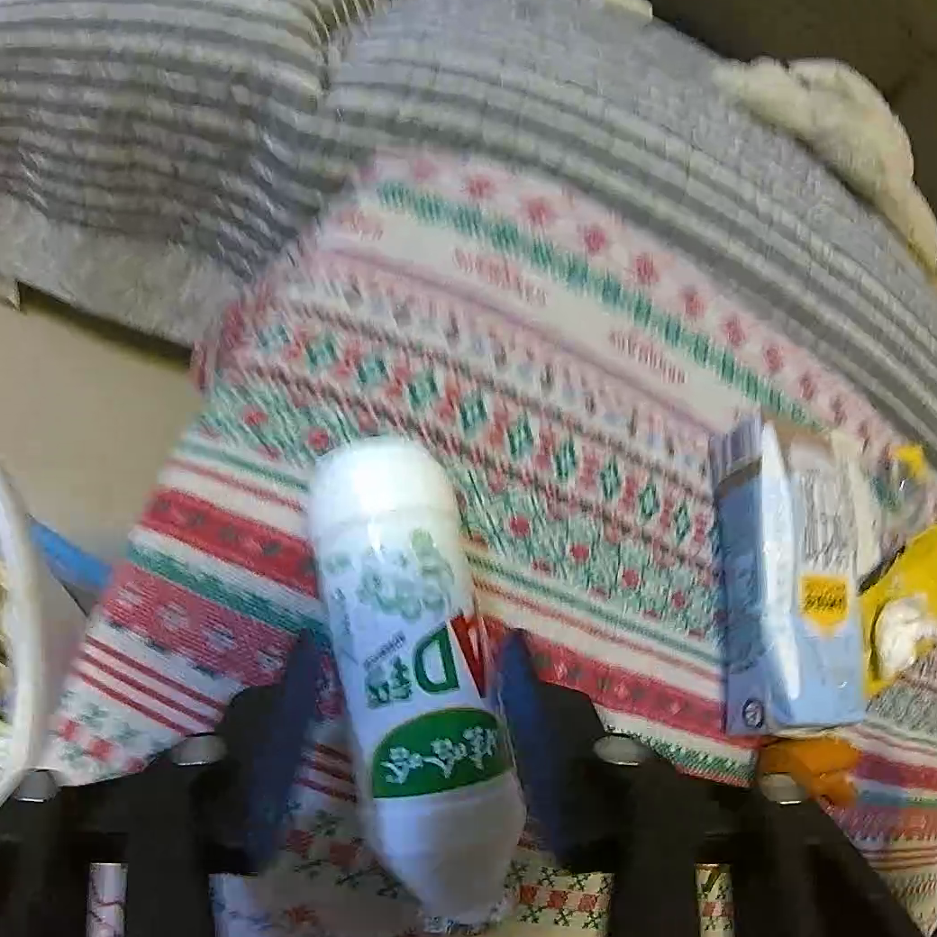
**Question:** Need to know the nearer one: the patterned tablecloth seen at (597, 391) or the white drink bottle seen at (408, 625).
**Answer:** white drink bottle

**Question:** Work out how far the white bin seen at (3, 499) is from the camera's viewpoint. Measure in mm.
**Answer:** 139

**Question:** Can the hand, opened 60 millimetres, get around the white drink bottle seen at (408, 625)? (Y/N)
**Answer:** Y

